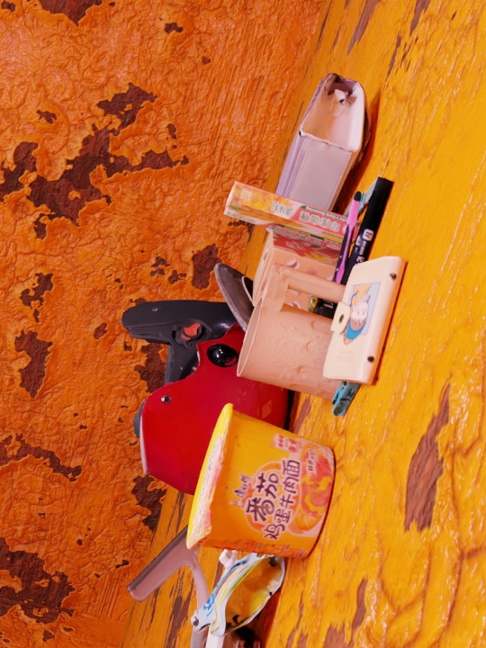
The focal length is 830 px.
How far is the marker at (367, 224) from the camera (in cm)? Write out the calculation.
Edges: (381, 176), (345, 283)
Actual size across the view ≈ 12.0 cm
Size in the image = √((381 - 345)² + (283 - 176)²) = 113 px
Distance from the camera = focal length · actual size / size in the image = 830 · 12.0 / 113 = 88.1 cm
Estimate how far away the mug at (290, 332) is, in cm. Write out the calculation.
Edges: (314, 275), (283, 388)
Actual size across the view ≈ 11.6 cm
Size in the image = √((314 - 283)² + (388 - 275)²) = 117 px
Distance from the camera = focal length · actual size / size in the image = 830 · 11.6 / 117 = 82.3 cm
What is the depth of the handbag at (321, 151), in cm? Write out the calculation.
Edges: (354, 80), (307, 205)
Actual size across the view ≈ 18.3 cm
Size in the image = √((354 - 307)² + (205 - 80)²) = 134 px
Distance from the camera = focal length · actual size / size in the image = 830 · 18.3 / 134 = 113.4 cm
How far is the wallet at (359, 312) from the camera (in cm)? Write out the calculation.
Edges: (378, 257), (345, 381)
Actual size across the view ≈ 11.6 cm
Size in the image = √((378 - 345)² + (381 - 257)²) = 128 px
Distance from the camera = focal length · actual size / size in the image = 830 · 11.6 / 128 = 75.2 cm
